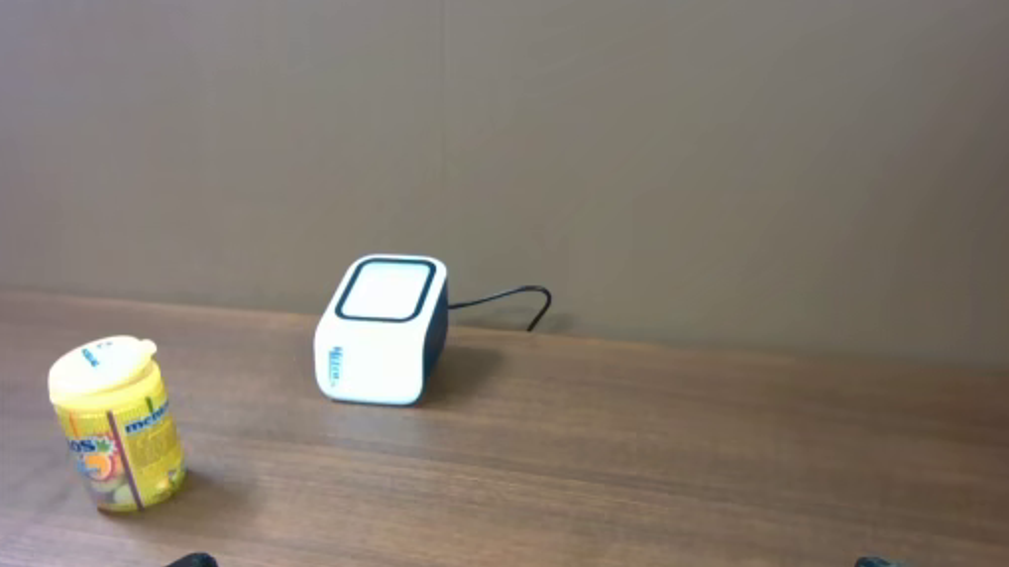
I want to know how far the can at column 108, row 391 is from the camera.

36.2 centimetres or so.

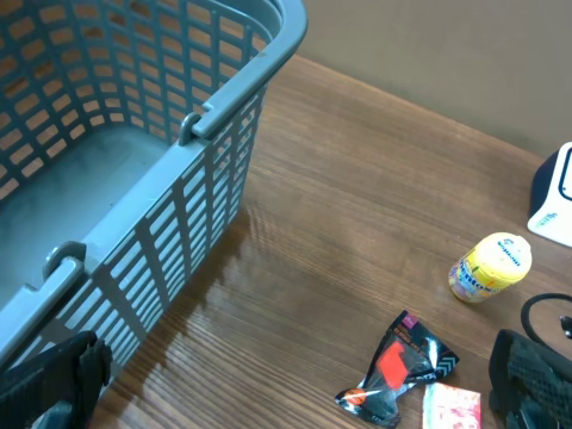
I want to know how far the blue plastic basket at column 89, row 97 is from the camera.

47.6 centimetres or so.

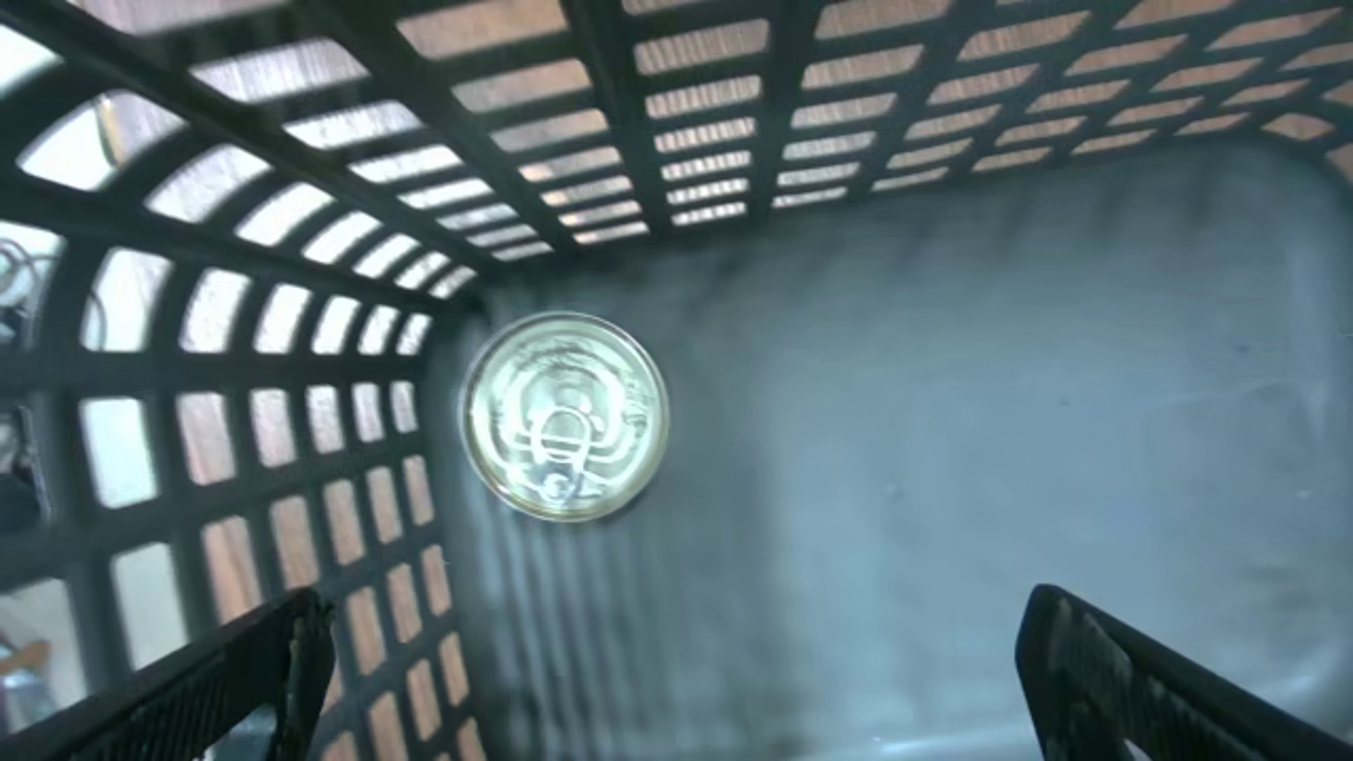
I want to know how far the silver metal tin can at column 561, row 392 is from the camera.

25.3 centimetres or so.

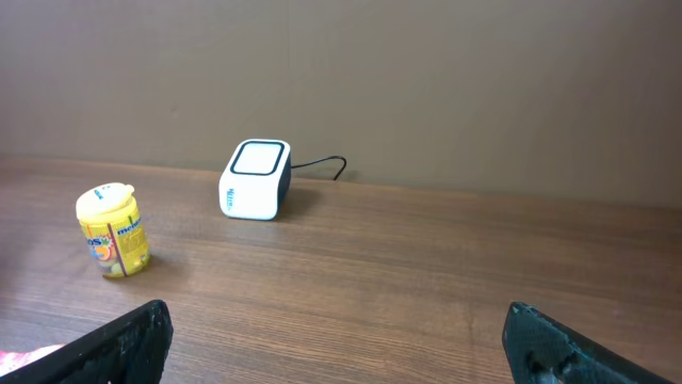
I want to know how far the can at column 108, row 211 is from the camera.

36.2 centimetres or so.

